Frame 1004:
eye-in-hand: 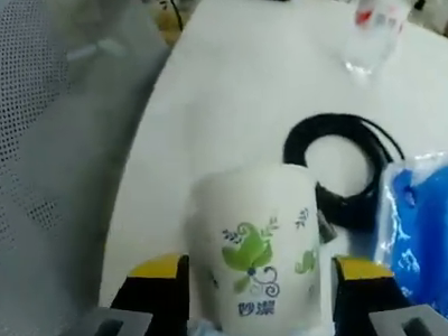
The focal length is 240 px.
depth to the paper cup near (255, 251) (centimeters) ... 9.6
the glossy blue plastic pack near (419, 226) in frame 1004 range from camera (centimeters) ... 11.9
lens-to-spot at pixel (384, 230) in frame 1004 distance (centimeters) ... 12.6
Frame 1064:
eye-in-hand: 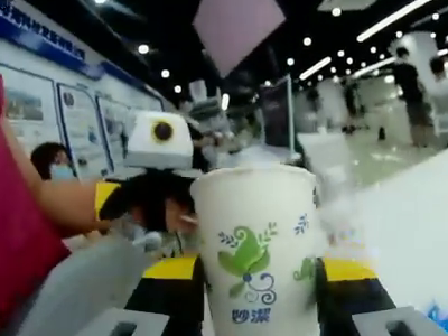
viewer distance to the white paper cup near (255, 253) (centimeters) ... 8.9
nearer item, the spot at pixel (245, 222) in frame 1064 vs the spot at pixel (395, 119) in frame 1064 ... spot at pixel (245, 222) in frame 1064
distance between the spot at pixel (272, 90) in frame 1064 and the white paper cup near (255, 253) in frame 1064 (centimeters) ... 83.1
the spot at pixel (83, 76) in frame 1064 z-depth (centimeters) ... 218.2
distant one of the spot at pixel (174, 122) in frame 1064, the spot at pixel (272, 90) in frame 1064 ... spot at pixel (272, 90) in frame 1064
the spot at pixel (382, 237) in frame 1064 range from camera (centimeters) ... 37.0
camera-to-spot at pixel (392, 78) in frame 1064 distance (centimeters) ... 405.0
